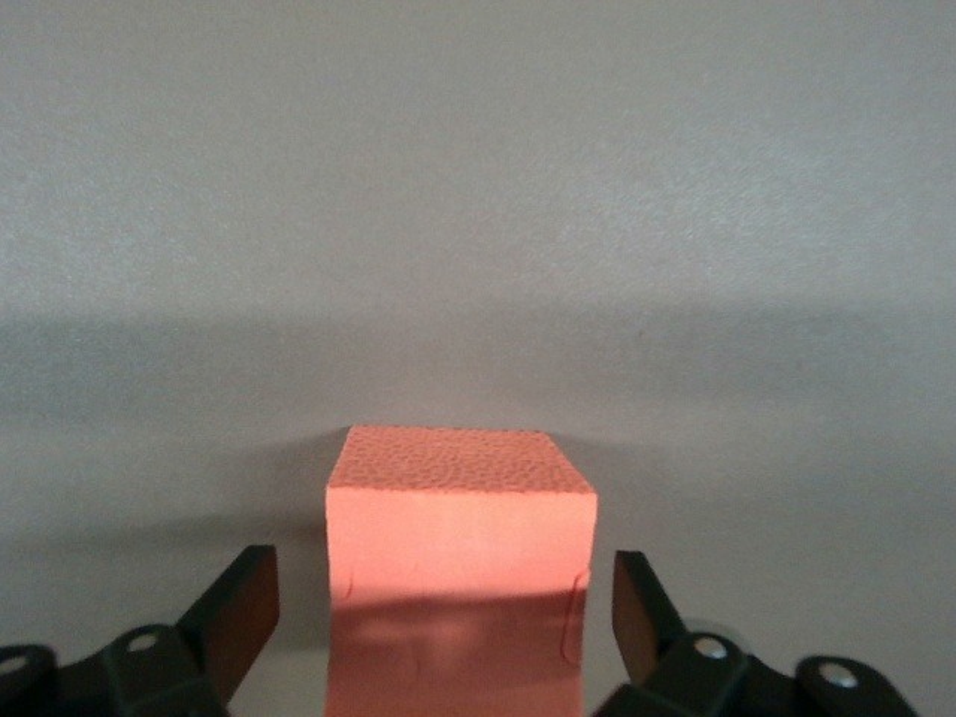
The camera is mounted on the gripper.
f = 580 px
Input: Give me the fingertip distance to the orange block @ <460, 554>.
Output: 5.3 cm.
